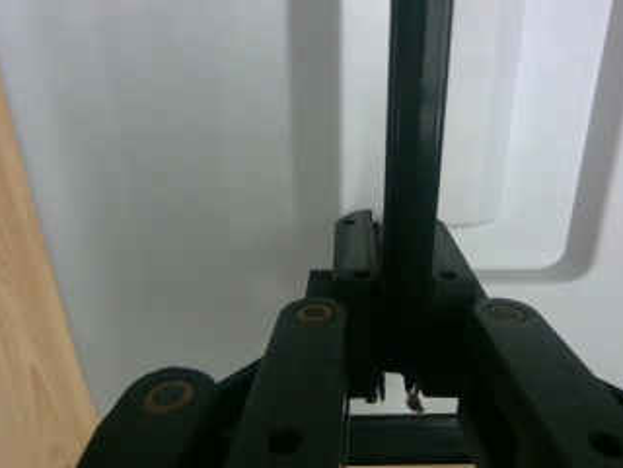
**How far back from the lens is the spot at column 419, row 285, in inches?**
I'd say 3.2 inches.

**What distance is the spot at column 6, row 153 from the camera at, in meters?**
The camera is 0.255 meters from the spot at column 6, row 153.

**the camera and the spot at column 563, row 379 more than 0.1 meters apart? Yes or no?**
No.

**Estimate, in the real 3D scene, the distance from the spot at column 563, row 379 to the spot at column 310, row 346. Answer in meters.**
The distance is about 0.039 meters.

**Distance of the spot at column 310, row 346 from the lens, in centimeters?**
I'd say 7.0 centimeters.

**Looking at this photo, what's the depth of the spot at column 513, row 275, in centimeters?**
Estimated at 19.2 centimeters.

